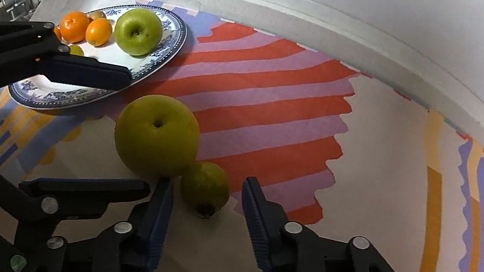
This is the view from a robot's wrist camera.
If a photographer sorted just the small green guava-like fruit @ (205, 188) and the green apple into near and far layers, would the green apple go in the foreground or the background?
The background.
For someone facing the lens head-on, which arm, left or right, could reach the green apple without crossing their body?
Right.
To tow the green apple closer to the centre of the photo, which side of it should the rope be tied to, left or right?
Right.
